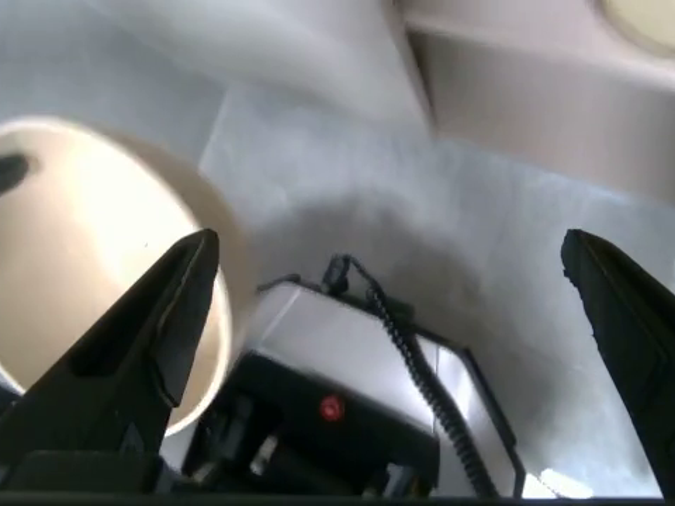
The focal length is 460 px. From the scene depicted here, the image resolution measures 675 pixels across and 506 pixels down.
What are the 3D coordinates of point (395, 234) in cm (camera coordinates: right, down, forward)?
(10.1, -3.2, 77.7)

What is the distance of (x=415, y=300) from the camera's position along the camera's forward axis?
773 mm

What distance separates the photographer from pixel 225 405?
618 millimetres

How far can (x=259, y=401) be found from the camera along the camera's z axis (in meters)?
0.598

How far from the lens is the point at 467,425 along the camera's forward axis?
1.667ft

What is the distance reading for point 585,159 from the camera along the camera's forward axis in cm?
59.4

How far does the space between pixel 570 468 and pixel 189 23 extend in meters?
0.817

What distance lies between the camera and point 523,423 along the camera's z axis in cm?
71.8

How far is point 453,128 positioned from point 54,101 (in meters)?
0.528

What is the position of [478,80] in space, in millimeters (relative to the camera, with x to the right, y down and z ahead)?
(196, -238, 624)

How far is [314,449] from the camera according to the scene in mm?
570

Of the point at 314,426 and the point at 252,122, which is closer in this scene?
the point at 314,426

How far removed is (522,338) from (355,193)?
36.5 centimetres

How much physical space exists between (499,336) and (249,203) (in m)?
0.500

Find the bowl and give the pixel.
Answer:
(66, 239)

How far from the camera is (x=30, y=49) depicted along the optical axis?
0.546m

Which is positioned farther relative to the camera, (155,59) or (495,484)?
(155,59)
